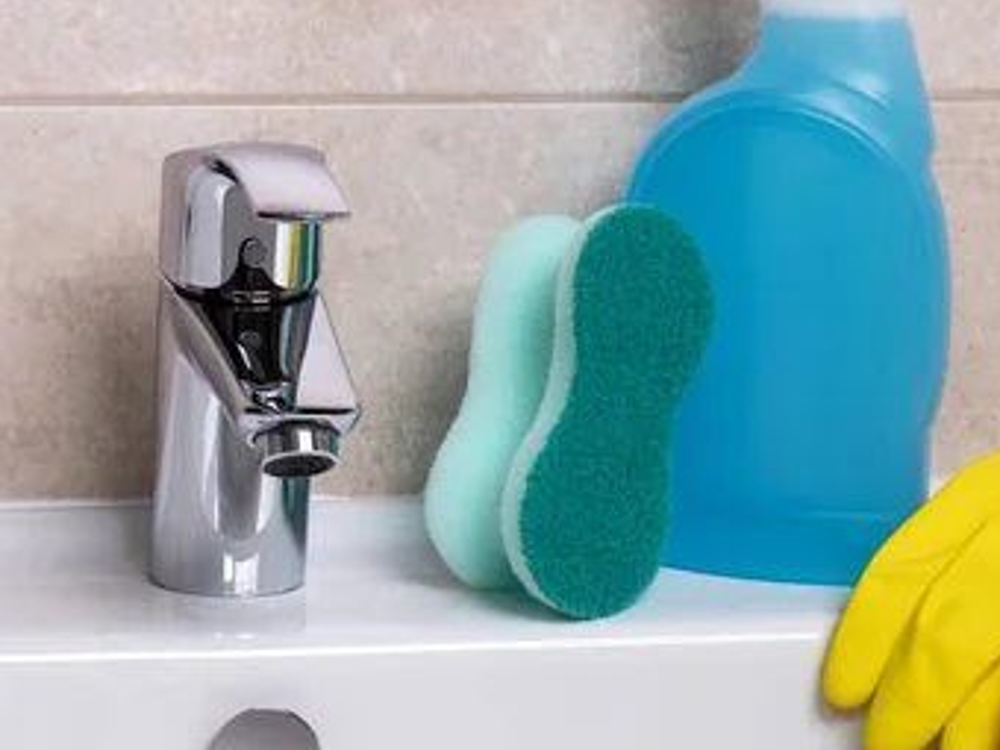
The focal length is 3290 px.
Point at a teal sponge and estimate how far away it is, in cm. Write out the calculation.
Pixel: (610, 416)
Endpoints: (566, 613), (651, 207)
Apparent span = √((651 - 566)² + (613 - 207)²) = 415 px
True span ≈ 12.8 cm
Distance from the camera = focal length · true span / apparent span = 3290 · 12.8 / 415 = 101.5 cm
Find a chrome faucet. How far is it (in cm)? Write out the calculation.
Pixel: (245, 369)
Endpoints: (233, 592), (257, 145)
Apparent span = √((257 - 233)² + (592 - 145)²) = 448 px
True span ≈ 13.8 cm
Distance from the camera = focal length · true span / apparent span = 3290 · 13.8 / 448 = 101.3 cm
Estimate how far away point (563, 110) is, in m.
1.134
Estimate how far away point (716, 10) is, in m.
1.140
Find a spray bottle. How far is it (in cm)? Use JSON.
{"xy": [807, 175], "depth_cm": 105.4}
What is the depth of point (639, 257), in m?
1.009
